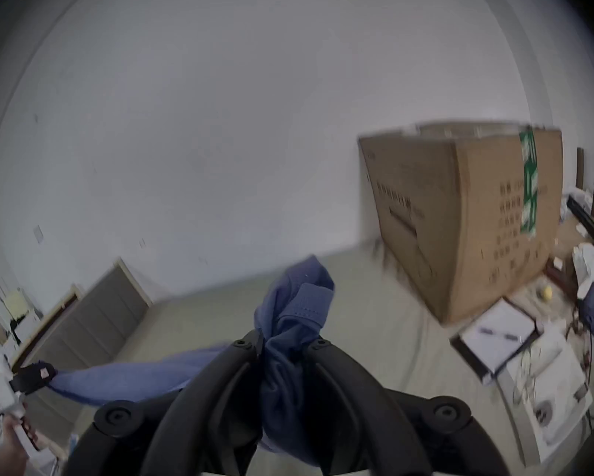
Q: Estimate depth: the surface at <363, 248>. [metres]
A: Maybe 0.955 m.
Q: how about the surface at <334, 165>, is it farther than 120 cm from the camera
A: No
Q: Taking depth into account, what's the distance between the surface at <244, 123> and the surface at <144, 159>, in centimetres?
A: Roughly 53.8 cm.
